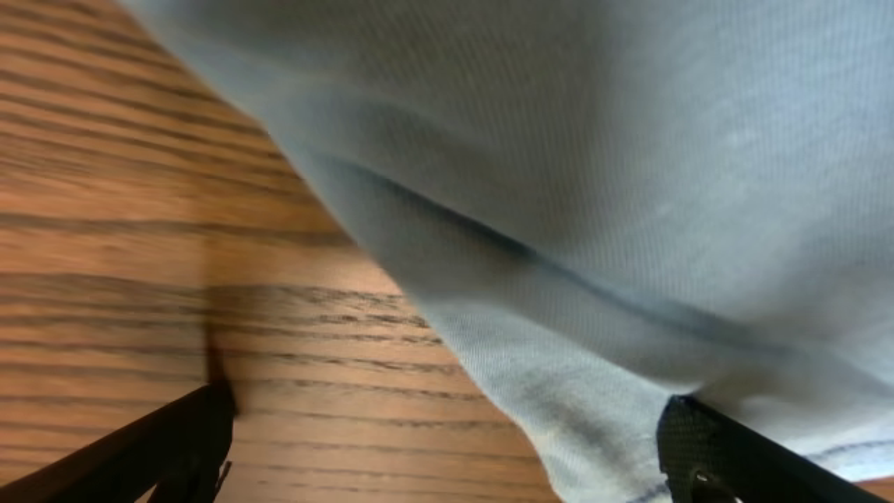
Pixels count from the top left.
I'd like the distance from the camera to the cloth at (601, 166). Answer in centimetres. Answer in JSON.
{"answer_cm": 6.8}
Looking at the image, is the cloth situated on the gripper's left or right? Answer in JSON.
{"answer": "right"}
